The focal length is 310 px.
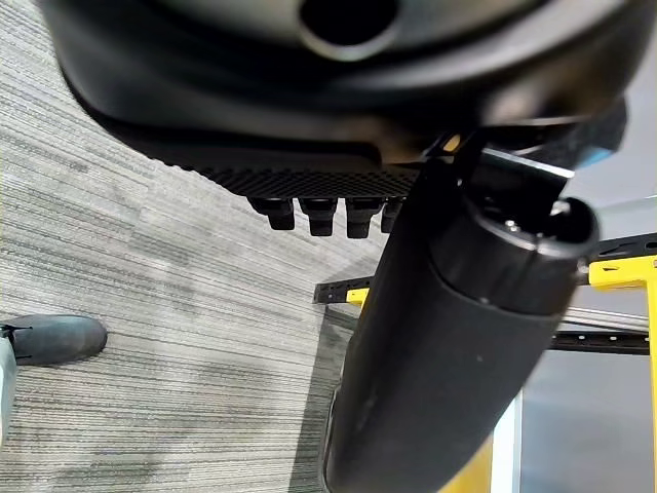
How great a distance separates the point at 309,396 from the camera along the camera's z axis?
0.675 m

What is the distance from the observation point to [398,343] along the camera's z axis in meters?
0.075

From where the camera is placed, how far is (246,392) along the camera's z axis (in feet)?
1.954

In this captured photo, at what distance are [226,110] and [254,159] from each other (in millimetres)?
15

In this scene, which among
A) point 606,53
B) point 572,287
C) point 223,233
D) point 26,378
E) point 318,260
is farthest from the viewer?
point 318,260

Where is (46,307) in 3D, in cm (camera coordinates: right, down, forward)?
(-42.5, 7.2, 44.2)

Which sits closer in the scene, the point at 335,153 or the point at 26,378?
the point at 335,153

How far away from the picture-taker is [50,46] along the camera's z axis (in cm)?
47.2

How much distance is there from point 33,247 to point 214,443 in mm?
420

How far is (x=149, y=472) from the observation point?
0.491 metres

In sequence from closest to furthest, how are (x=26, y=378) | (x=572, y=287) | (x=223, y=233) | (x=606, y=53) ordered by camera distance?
1. (x=606, y=53)
2. (x=572, y=287)
3. (x=26, y=378)
4. (x=223, y=233)

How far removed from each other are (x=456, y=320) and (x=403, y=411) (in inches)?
1.17

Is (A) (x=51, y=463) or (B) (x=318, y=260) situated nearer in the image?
(A) (x=51, y=463)

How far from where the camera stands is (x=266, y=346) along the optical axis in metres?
0.630

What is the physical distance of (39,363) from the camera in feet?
1.384

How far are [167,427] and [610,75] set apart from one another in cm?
65.1

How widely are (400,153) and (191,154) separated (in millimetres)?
45

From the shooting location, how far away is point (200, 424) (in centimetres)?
54.3

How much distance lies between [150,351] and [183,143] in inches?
22.01

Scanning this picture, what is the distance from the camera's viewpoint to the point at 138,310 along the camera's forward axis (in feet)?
1.659

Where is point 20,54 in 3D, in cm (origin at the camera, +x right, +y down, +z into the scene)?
(-48.3, -30.1, 44.9)

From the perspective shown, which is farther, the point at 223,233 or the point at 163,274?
the point at 223,233

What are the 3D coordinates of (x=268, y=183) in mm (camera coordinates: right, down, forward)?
(-22, -22, 92)
